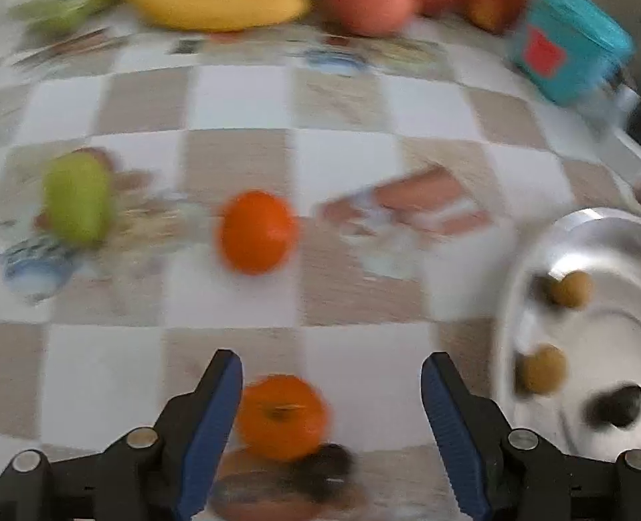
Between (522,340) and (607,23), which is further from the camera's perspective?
(607,23)

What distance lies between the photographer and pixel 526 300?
0.664 feet

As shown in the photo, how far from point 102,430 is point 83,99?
0.217m

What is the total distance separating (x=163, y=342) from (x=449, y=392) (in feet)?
0.456

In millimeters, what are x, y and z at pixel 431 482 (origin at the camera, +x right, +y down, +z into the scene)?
(51, 105, 168)

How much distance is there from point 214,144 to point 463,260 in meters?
0.160

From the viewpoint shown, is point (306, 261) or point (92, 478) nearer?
point (92, 478)

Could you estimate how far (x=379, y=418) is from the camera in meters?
0.180

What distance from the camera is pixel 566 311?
21.5 centimetres

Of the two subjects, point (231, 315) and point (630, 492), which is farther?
point (231, 315)

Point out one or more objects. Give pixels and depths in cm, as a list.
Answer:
- orange (282, 416): 14.8 cm
- small dark fruit (326, 463): 14.9 cm
- green fruit (77, 197): 17.5 cm

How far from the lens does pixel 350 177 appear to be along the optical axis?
236mm

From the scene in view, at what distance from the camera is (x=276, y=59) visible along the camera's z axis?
10.76 inches

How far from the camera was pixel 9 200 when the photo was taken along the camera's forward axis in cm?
20.3

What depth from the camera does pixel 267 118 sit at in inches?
9.71

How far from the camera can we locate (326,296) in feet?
0.667

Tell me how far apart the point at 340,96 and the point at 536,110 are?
0.170 metres

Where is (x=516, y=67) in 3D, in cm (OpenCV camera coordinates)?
(18.1, -17.9, 32.0)
